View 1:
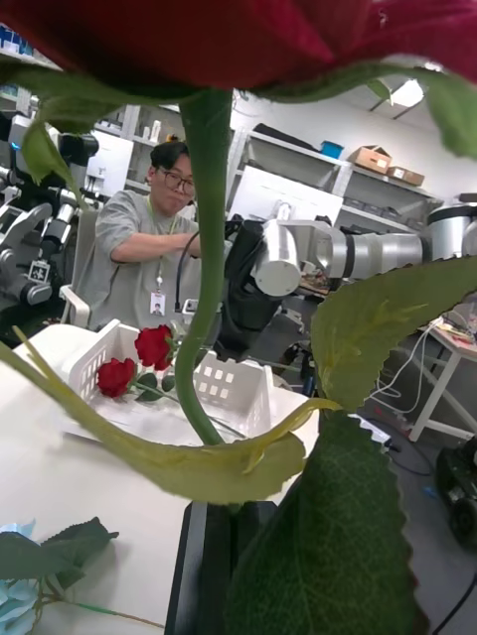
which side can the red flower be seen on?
left
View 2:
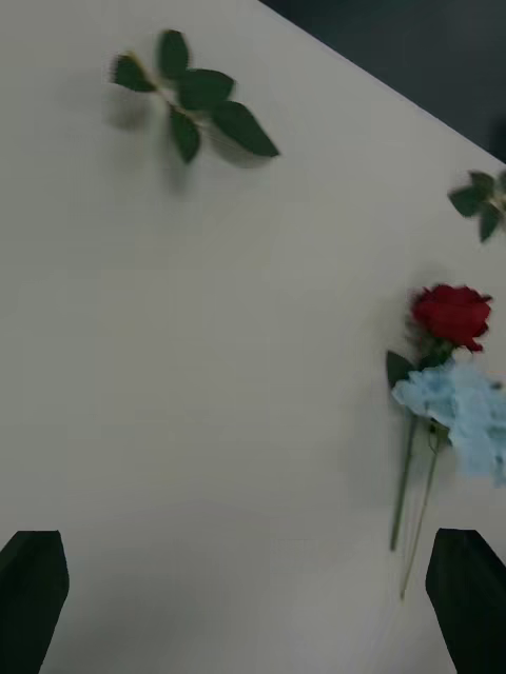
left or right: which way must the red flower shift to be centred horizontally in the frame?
left
